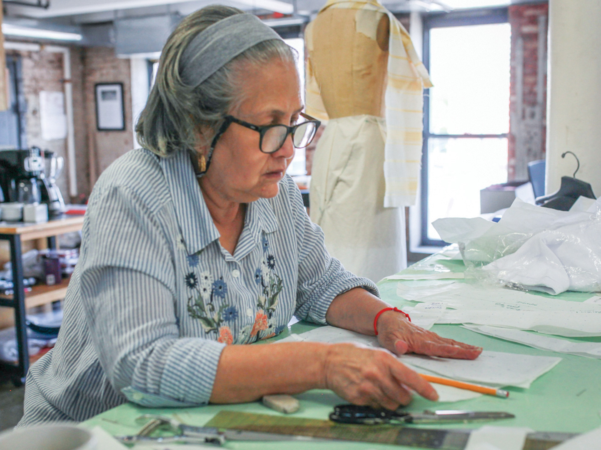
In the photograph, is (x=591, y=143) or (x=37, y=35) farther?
(x=37, y=35)

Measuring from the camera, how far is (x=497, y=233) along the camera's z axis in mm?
1776

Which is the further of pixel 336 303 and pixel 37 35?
pixel 37 35

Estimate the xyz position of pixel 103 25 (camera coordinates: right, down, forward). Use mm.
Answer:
(-2250, -2276, 6973)

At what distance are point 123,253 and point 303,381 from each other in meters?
0.34

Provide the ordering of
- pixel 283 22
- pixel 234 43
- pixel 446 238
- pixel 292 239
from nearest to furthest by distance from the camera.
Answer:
1. pixel 234 43
2. pixel 292 239
3. pixel 446 238
4. pixel 283 22

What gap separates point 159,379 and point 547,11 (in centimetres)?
555

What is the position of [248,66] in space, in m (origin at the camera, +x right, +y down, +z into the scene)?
(-0.09, -0.28, 1.06)

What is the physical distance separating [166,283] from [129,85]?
277 inches

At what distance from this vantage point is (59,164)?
4381mm

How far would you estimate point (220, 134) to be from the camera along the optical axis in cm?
110

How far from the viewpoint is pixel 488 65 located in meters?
5.95

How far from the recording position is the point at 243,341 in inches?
45.8

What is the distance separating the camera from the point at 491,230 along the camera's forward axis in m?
1.78

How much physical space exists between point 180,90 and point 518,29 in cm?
518

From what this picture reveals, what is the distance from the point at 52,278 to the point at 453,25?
14.6ft

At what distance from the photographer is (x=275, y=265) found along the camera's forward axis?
1258mm

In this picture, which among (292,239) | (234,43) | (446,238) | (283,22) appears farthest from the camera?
(283,22)

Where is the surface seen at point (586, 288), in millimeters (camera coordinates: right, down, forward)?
(752, 168, 1582)

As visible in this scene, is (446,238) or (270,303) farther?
(446,238)

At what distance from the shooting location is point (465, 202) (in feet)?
21.0

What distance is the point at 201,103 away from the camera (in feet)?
3.54

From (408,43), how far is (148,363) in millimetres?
2055
